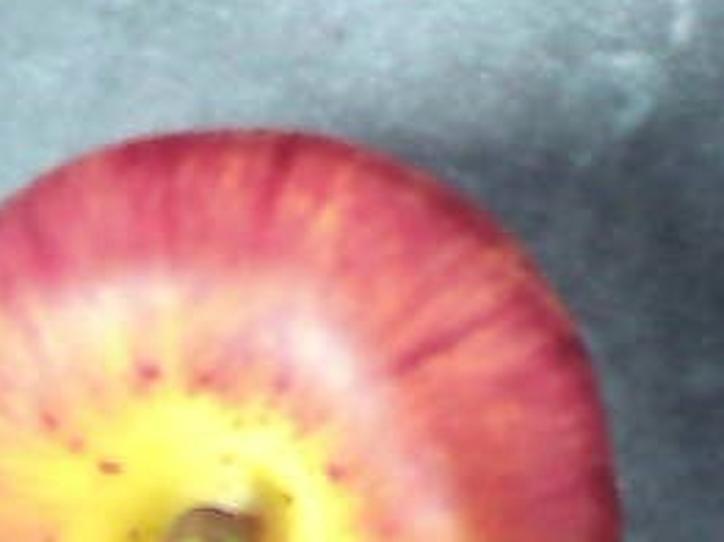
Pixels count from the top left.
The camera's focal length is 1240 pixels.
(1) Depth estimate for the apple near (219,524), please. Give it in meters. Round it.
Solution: 0.09 m
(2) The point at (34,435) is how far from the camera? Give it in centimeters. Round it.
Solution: 9 cm
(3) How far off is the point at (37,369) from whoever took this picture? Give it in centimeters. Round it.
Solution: 9 cm
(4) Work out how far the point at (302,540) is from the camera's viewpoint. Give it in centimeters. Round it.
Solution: 9 cm
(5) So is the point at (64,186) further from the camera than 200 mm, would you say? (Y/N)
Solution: N
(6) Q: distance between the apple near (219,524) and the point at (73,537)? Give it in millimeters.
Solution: 11 mm
